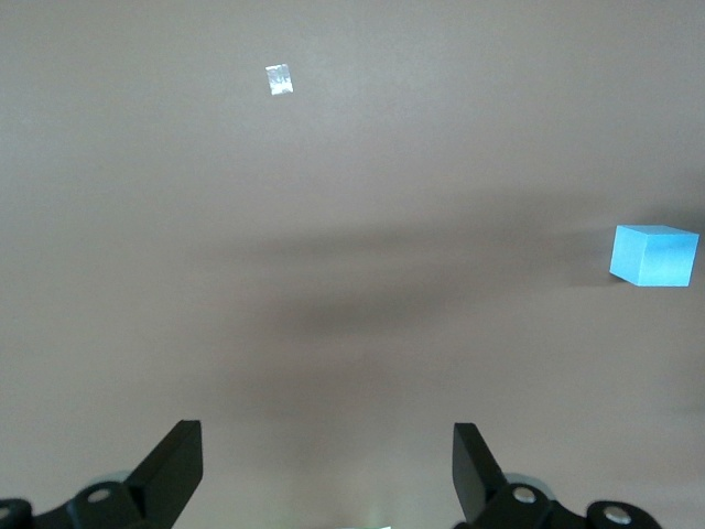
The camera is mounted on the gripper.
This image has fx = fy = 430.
- In the actual world, the brown table at (353, 219) is how far from the blue block at (655, 254)?
- 0.342 m.
- In the actual world, the point at (153, 300) is how far from the point at (360, 419)?
- 0.319 m.
- In the actual world, the point at (49, 506) is how far from the point at (98, 387)?
- 0.219 m.
- In the actual world, the point at (391, 385) is how far from the point at (434, 265)?
- 0.175 m.
- For this image, determine the depth of the blue block at (655, 254).
- 0.467 m.
- Depth estimate for the brown table at (353, 219), please.
- 0.522 m.
